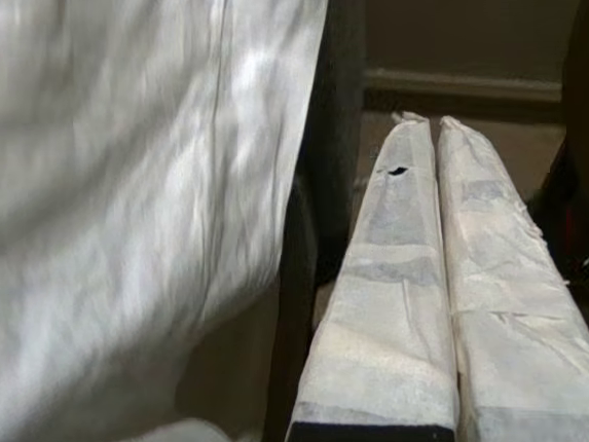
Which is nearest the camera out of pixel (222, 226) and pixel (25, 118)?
Pixel (25, 118)
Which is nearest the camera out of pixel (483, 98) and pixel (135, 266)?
Pixel (135, 266)
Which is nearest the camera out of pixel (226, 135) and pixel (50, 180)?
Pixel (50, 180)
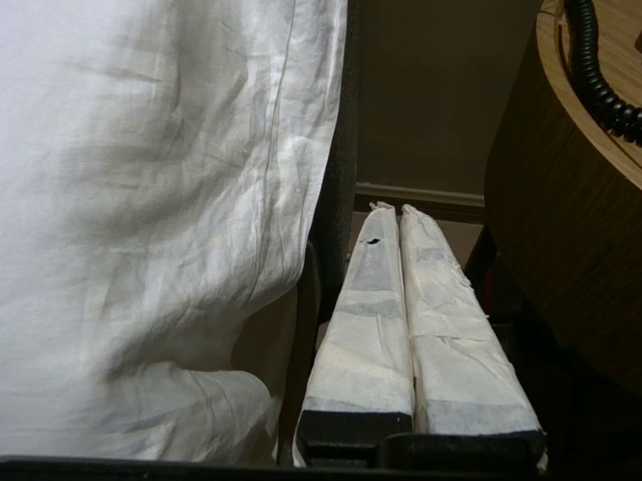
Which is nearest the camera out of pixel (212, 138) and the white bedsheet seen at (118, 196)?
The white bedsheet seen at (118, 196)
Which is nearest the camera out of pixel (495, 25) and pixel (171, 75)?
Pixel (171, 75)
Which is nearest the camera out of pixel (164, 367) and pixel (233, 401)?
Pixel (164, 367)
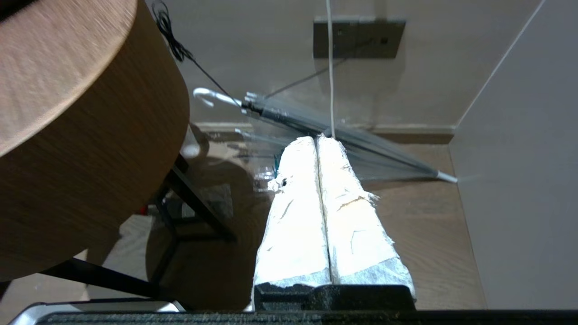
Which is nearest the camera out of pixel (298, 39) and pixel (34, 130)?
Pixel (34, 130)
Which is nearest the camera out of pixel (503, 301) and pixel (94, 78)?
Pixel (94, 78)
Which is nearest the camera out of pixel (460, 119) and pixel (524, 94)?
Pixel (524, 94)
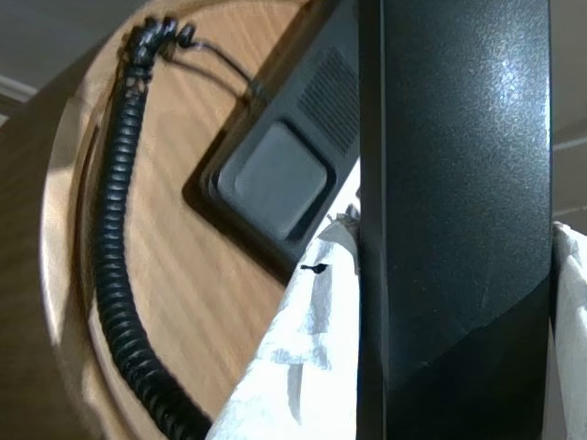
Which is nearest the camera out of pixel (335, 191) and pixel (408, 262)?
Pixel (408, 262)
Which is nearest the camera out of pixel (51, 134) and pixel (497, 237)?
Pixel (497, 237)
